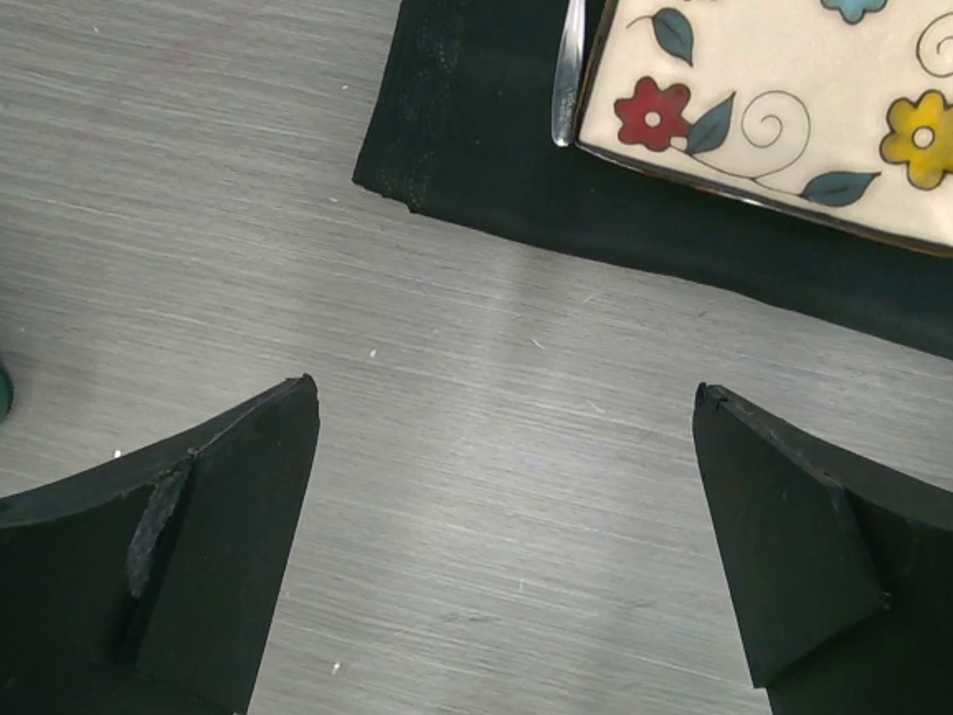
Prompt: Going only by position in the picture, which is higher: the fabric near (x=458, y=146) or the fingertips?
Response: The fabric near (x=458, y=146).

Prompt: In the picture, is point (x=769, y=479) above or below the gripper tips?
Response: Below.

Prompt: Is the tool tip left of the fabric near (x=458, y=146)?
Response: No.

